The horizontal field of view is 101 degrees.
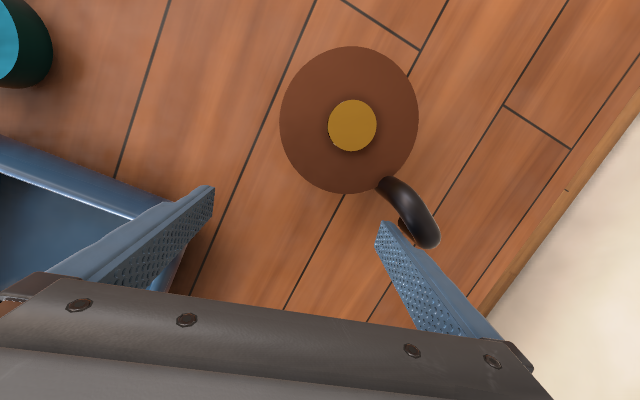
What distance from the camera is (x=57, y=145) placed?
8.96 inches

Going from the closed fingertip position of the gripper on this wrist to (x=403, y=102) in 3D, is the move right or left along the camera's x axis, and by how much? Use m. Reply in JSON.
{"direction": "right", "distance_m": 0.075}

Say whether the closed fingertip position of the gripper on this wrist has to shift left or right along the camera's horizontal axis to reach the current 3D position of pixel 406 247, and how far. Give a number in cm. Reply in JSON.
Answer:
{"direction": "right", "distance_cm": 7.1}

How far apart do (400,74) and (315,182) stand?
3.71 inches

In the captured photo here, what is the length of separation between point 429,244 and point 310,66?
0.142 m

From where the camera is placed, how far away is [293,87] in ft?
0.577

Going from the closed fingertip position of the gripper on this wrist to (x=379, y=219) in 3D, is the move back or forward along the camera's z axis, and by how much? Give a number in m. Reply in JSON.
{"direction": "forward", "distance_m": 0.075}

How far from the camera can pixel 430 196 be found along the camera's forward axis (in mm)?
281

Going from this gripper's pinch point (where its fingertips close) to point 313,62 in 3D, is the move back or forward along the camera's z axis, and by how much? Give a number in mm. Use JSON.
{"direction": "back", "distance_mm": 34}

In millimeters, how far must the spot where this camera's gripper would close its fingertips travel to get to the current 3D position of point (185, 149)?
125

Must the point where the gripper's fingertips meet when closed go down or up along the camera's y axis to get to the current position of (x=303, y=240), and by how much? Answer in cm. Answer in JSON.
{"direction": "down", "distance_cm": 2.8}

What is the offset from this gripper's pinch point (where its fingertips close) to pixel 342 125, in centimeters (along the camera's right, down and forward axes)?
(3.2, -6.5, -2.5)

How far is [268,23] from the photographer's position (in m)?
0.219

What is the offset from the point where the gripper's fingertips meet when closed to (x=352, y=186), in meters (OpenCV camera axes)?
(0.041, -0.024, -0.007)

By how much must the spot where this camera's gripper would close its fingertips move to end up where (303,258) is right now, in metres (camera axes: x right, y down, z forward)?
(-0.001, 0.049, 0.078)

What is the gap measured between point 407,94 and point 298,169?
0.304 feet

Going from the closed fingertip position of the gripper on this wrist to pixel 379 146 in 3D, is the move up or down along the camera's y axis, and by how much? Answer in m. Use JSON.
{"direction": "up", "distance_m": 0.053}

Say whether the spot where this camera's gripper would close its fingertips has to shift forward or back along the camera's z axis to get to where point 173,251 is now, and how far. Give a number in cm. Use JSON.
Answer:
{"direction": "back", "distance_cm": 6.6}

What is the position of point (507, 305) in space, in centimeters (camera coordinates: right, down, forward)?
(86.6, 48.7, 122.6)

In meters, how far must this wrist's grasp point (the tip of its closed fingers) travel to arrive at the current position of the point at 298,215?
0.064
